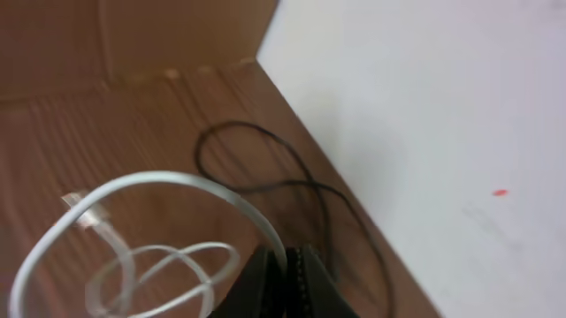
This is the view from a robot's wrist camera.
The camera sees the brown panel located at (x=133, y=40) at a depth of 32.1 centimetres.
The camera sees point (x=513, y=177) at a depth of 26.4 centimetres.
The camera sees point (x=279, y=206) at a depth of 36.7 centimetres.
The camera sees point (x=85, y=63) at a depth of 31.3 centimetres.
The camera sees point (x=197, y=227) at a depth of 31.4 centimetres.
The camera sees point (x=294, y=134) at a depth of 43.7 centimetres.
